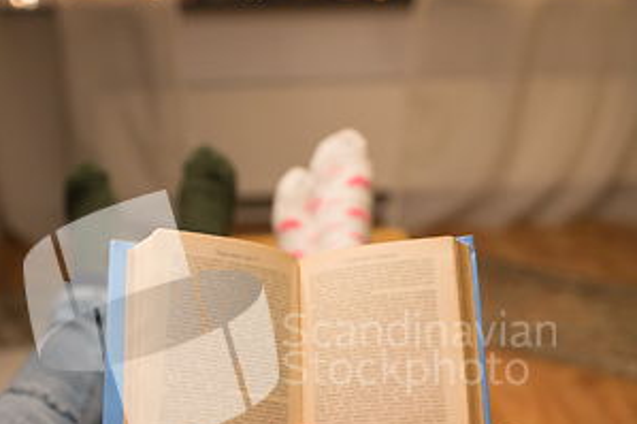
**Question:** Do you know how wide the white sock located at (341, 192) is, in centimetres?
**Answer:** 7.9cm.

